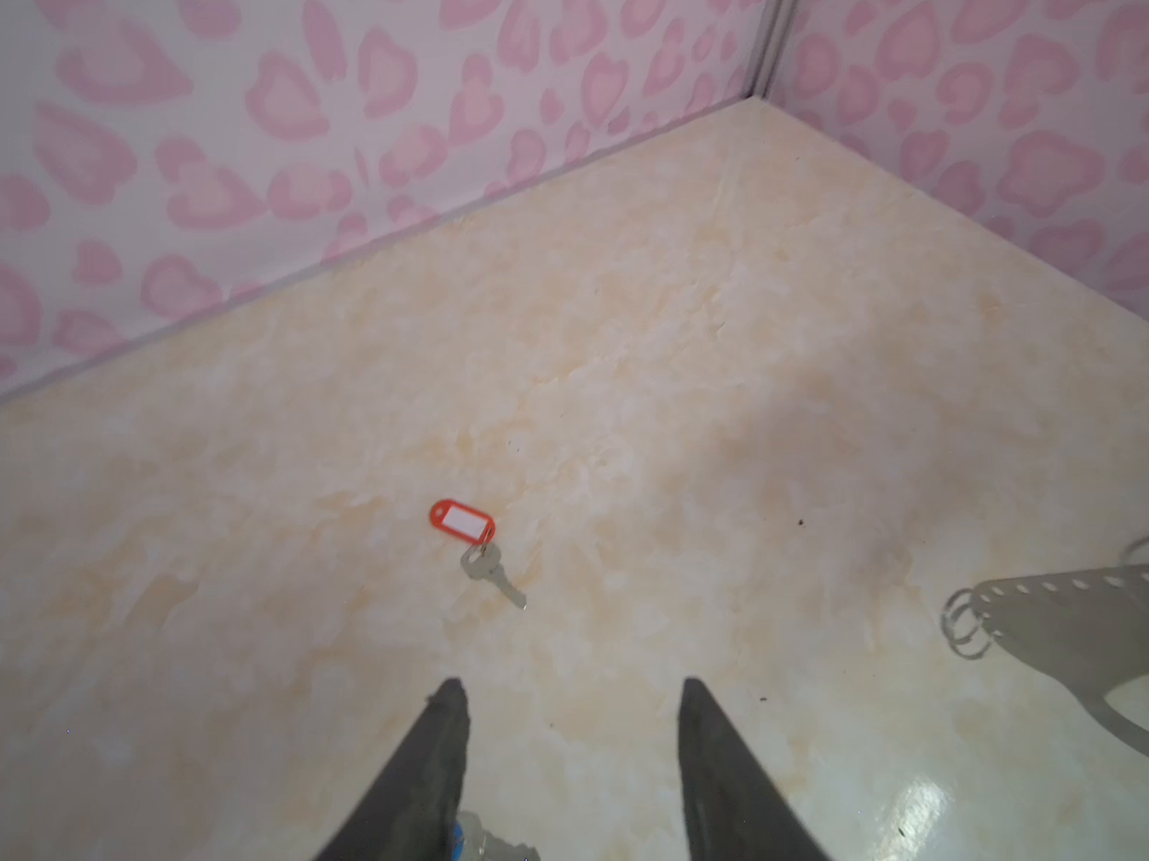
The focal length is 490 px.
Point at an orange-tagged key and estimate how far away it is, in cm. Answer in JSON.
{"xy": [454, 516], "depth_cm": 34.5}
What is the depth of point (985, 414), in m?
0.416
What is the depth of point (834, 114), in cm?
68.8
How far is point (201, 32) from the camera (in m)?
0.345
